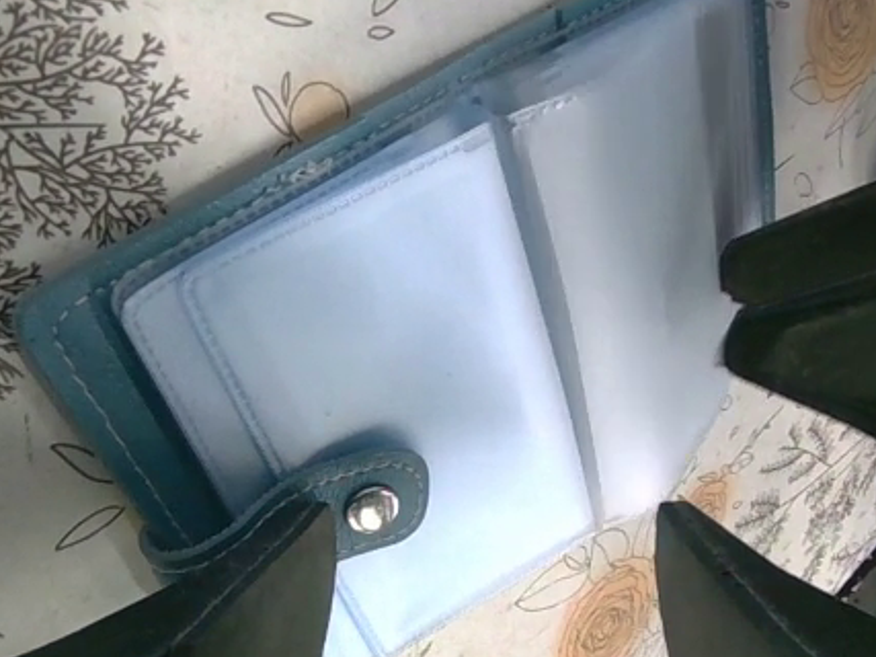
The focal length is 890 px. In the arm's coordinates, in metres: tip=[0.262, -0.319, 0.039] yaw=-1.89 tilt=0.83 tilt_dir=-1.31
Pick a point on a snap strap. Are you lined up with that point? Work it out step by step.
Snap strap: pixel (355, 504)
Going straight down, the gripper lands at: (430, 468)
Gap right in the picture ≈ -0.015 m
Gap up in the picture ≈ -0.002 m
Picture right, in the arm's axes = (cos(yaw), sin(yaw)) = (cos(-1.89), sin(-1.89)) = (-0.314, -0.949)
Picture up, in the arm's axes = (-sin(yaw), cos(yaw)) = (0.949, -0.314)
Move = gap right × picture right + gap up × picture up = -0.015 × (-0.314, -0.949) + (-0.002) × (0.949, -0.314) = (0.003, 0.015) m
New position = tip + move = (0.262, -0.319) + (0.003, 0.015) = (0.265, -0.304) m
Distance to move = √(0.003² + 0.015²) = 0.015 m
Lined up (within 0.02 m)? 0.015 < 0.02, so yes
